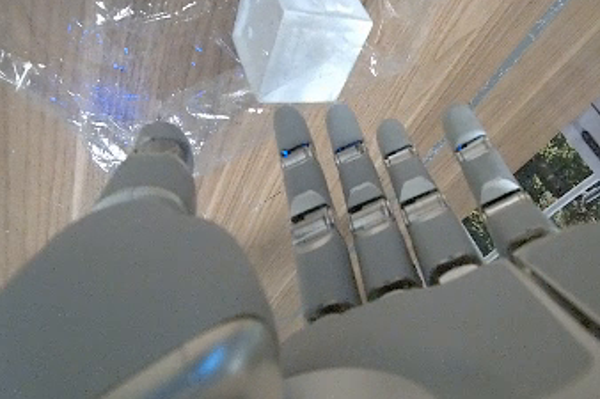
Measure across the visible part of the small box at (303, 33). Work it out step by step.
Real size ~ 7.4 cm
Opposite edges: (236, 19), (363, 47)
Apparent size = sqrt((363 - 236)**2 + (47 - 19)**2) = 130 px
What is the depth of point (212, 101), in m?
0.274
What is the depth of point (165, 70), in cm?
24.0
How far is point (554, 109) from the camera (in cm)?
53.4
